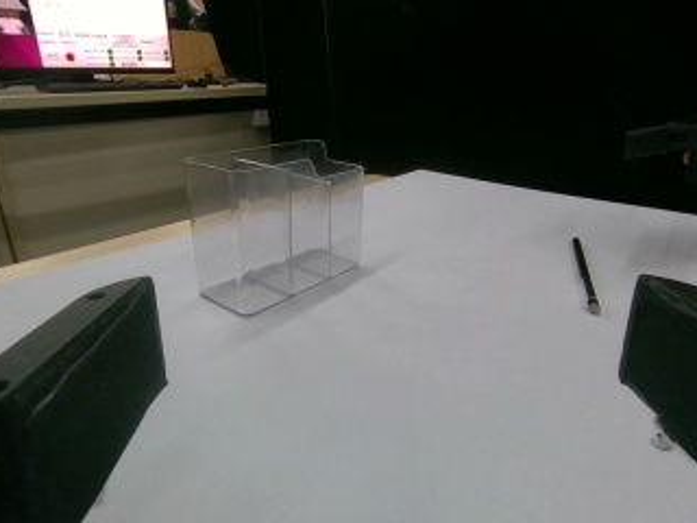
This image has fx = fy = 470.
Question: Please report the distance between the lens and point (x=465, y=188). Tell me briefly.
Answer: Point (x=465, y=188) lies at roughly 65.3 centimeters from the camera.

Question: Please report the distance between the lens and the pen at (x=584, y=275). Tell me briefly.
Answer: The pen at (x=584, y=275) lies at roughly 38.1 centimeters from the camera.

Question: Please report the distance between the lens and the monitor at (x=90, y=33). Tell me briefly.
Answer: The monitor at (x=90, y=33) lies at roughly 155.9 centimeters from the camera.

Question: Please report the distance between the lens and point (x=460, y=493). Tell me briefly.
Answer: Point (x=460, y=493) lies at roughly 19.6 centimeters from the camera.

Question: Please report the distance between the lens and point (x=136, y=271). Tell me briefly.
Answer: Point (x=136, y=271) lies at roughly 38.7 centimeters from the camera.

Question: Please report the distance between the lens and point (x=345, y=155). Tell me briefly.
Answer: Point (x=345, y=155) lies at roughly 174.8 centimeters from the camera.

